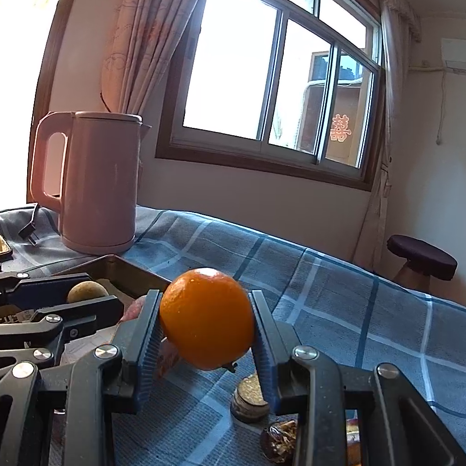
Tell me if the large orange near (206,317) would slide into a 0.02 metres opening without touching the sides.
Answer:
No
